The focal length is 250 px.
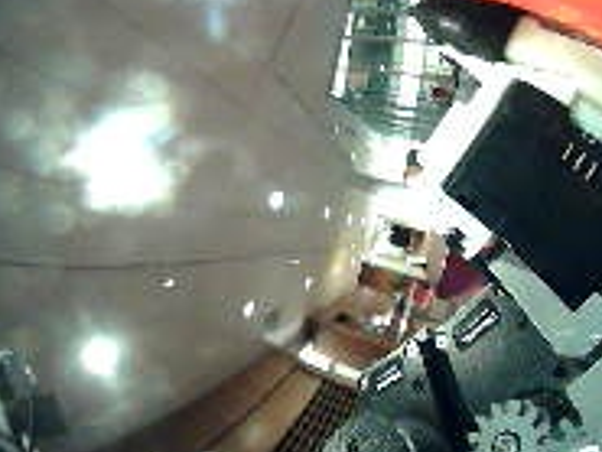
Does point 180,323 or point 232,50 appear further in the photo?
point 180,323

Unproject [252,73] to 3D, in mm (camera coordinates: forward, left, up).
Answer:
(2419, 598, 1644)

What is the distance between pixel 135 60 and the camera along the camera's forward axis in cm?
148.6

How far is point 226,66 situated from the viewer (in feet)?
7.031

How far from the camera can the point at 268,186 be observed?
3.272 m

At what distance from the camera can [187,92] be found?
1962 millimetres

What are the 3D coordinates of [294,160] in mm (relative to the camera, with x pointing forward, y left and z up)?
(3521, 111, 930)

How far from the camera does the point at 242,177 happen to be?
2876 millimetres

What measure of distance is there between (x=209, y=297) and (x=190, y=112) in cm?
211.3

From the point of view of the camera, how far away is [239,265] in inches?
129.54

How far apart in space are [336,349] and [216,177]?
15.254 ft

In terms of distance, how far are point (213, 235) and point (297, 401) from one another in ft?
9.697

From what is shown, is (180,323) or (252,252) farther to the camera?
(252,252)

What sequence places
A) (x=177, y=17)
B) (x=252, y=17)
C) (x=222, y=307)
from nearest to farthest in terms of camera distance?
(x=177, y=17), (x=252, y=17), (x=222, y=307)

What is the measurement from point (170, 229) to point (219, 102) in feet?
4.333

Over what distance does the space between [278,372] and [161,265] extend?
3.026 metres

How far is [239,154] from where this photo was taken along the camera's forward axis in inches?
106.96

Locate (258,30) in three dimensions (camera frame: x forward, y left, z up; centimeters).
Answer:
(222.8, 56.1, 210.1)

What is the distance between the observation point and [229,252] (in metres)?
3.086

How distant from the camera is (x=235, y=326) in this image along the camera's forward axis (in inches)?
140.59

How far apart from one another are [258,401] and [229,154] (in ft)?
11.873

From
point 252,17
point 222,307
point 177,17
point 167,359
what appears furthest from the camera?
point 222,307
